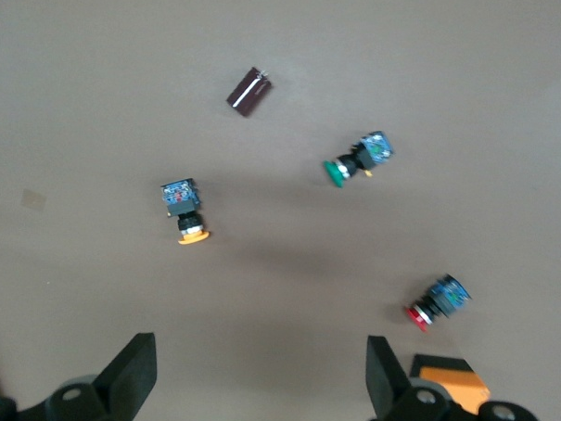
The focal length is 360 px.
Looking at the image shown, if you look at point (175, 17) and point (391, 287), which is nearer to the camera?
point (175, 17)

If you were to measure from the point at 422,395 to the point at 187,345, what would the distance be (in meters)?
0.47

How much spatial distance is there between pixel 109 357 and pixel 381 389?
1.685 ft

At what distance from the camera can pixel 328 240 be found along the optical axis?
47.4cm

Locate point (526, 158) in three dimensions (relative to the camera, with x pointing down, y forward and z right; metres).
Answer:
(-0.066, 0.443, 0.310)

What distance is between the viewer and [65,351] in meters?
0.52

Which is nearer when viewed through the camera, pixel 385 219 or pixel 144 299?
pixel 385 219

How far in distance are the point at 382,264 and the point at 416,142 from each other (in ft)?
0.54

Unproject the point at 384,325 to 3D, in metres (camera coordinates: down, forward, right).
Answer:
(0.160, 0.497, 0.145)

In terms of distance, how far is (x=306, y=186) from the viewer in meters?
0.46

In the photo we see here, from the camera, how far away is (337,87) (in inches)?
17.04

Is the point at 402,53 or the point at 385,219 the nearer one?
the point at 402,53

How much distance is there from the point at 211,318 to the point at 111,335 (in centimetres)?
14.8

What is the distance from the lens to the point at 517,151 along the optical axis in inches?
17.39

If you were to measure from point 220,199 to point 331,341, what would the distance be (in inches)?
9.96

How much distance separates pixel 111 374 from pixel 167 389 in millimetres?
477

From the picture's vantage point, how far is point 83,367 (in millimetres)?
527

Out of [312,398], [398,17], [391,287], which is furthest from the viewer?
[312,398]

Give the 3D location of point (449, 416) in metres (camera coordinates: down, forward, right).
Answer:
(0.058, 0.098, 0.047)

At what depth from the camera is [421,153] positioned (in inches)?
17.56

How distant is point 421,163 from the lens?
1.473 ft

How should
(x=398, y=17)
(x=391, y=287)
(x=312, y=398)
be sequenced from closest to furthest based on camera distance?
(x=398, y=17) → (x=391, y=287) → (x=312, y=398)

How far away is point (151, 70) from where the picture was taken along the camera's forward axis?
436 millimetres
